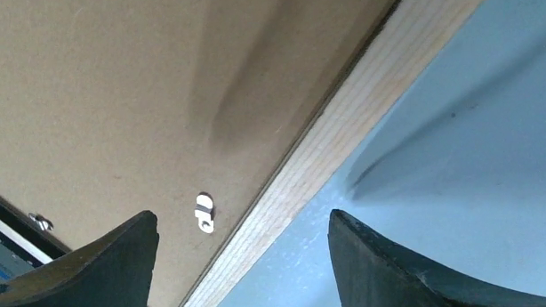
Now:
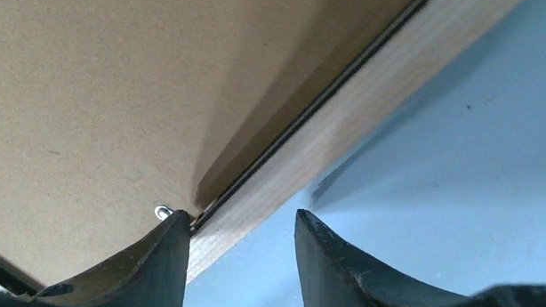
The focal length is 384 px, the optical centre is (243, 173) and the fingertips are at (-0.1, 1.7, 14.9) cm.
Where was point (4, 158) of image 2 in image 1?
[83, 184]
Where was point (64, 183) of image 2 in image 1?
[127, 202]
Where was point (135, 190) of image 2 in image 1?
[181, 206]
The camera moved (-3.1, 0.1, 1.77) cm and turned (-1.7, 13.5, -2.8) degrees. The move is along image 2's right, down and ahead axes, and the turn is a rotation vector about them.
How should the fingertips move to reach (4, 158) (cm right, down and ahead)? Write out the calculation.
In image 1: (83, 184)
Lens distortion: small
With the camera's turn undone = (83, 184) rotated by (1.7, -13.5, 2.8) degrees = (-37, 162)
Disparity in x = -37 - 4 = -41 px
Pixels from centre = -37 - 243 = -280 px
Depth = (focal length * move right - pixels from centre * move ahead) / disparity = (384 * (-3.1) - (-280) * 1.77) / (-41) = (-1190.4 - (-495.6)) / (-41) = -694.8 / (-41) = 16.9 cm
Right of the camera = (x - centre x) * depth / focal length = (4 - 243) * 16.9 / 384 = -10.5 cm
Down from the camera = (y - centre y) * depth / focal length = (158 - 173) * 16.9 / 384 = -0.7 cm
Offset = (right, down, depth) - fingertips = (-10.5, -0.7, 16.9) - (-0.1, 1.7, 14.9) = (-10.4, -2.4, 2.0) cm
If I closed now, would that point be between the fingertips? no
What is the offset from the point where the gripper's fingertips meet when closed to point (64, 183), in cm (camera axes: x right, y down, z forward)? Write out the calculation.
In image 1: (127, 202)
Lens distortion: small
With the camera's turn undone = (127, 202) rotated by (1.7, -13.5, 2.8) degrees = (18, 184)
Disparity in x = 18 - 64 = -46 px
Pixels from centre = 18 - 243 = -225 px
Depth = (focal length * move right - pixels from centre * move ahead) / disparity = (384 * (-3.1) - (-225) * 1.77) / (-46) = (-1190.4 - (-398.25)) / (-46) = -792.15 / (-46) = 17.2 cm
Right of the camera = (x - centre x) * depth / focal length = (64 - 243) * 17.2 / 384 = -8.0 cm
Down from the camera = (y - centre y) * depth / focal length = (183 - 173) * 17.2 / 384 = 0.4 cm
Offset = (right, down, depth) - fingertips = (-8.0, 0.4, 17.2) - (-0.1, 1.7, 14.9) = (-7.9, -1.3, 2.3) cm
If I closed now, would that point be between the fingertips? no
